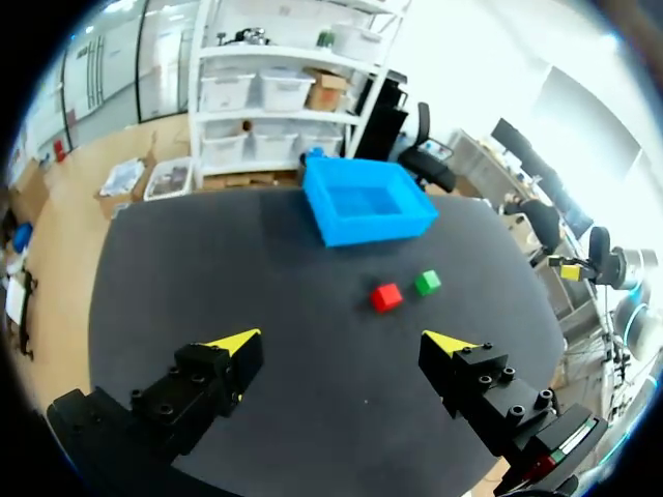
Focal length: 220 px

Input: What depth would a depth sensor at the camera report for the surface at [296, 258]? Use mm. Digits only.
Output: 332
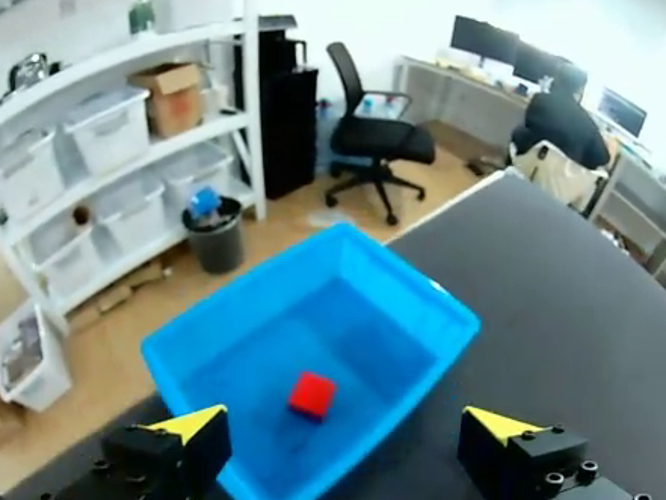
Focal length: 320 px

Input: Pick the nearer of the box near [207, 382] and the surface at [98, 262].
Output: box near [207, 382]
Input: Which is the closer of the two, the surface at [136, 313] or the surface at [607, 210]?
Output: surface at [136, 313]
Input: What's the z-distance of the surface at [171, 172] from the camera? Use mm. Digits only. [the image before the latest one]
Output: 1104
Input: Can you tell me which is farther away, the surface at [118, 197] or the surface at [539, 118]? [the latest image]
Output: surface at [539, 118]
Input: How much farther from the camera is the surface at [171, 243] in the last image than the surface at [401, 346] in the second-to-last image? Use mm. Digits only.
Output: 966
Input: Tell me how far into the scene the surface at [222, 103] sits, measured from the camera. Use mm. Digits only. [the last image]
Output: 1225
